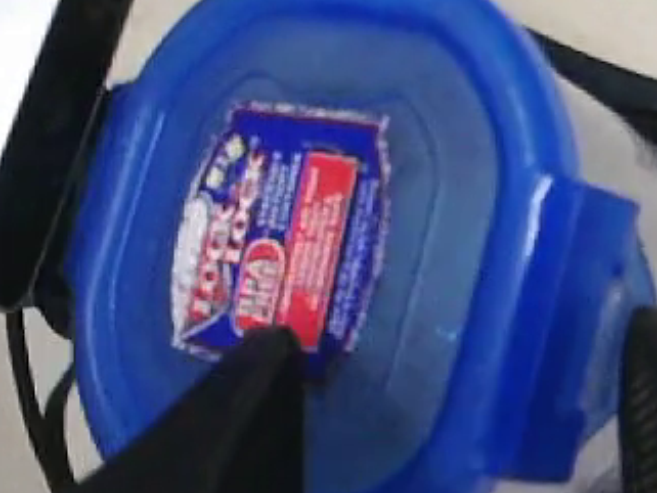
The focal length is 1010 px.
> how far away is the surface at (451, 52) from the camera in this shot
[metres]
0.118 m.
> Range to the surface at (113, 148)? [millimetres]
149 mm.
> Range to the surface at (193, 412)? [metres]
0.095 m.
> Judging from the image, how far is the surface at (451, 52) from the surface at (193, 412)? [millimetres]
51 mm.
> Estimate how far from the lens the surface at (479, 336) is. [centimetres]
10.8 cm.
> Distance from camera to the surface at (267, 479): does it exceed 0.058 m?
Yep.
